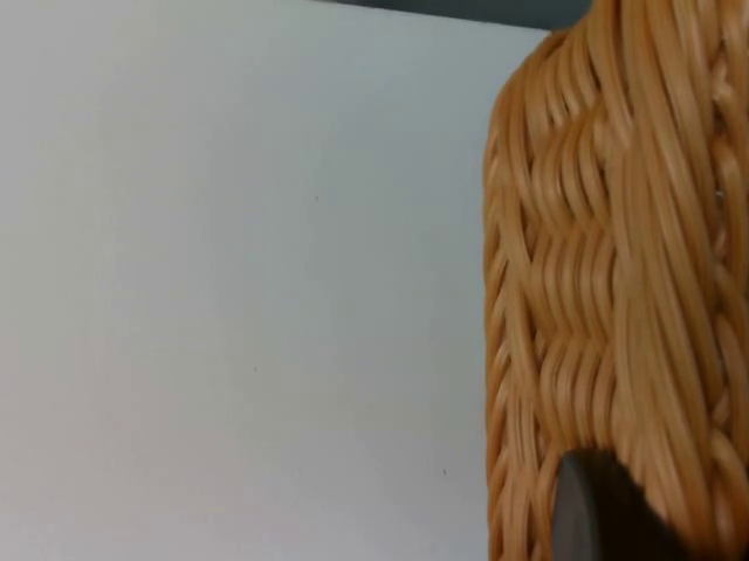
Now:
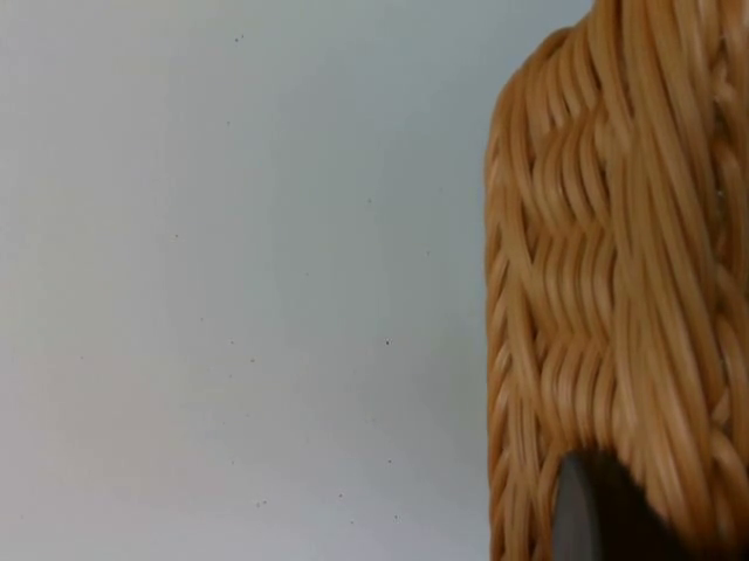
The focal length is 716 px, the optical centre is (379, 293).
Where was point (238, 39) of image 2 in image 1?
[313, 181]
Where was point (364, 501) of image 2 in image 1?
out of view
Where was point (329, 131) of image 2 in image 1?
[391, 261]
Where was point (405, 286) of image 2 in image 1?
[459, 408]
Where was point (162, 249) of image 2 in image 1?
[236, 370]
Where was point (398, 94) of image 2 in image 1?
[455, 227]
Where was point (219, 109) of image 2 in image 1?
[294, 242]
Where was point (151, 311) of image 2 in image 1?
[223, 429]
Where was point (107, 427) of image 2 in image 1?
[176, 541]
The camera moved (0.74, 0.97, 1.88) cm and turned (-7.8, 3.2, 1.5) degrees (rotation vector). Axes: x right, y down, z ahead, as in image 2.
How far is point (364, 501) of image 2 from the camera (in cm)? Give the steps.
In image 1: out of view, so can't triangulate
Depth ≈ 30.1 cm
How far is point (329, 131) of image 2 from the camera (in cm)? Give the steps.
In image 1: (391, 261)
Lens distortion: small
Corrected for the turn = (391, 261) rotated by (7.8, -3.2, -1.5) degrees = (349, 162)
Parallax in y = 162 - 131 = 31 px
Pixels from centre = 162 - 293 = -131 px
Depth = (focal length * move down - pixels from centre * move ahead) / parallax = (716 * 0.97 - (-131) * 1.88) / 31 = (694.52 - (-246.28)) / 31 = 940.8 / 31 = 30.3 cm
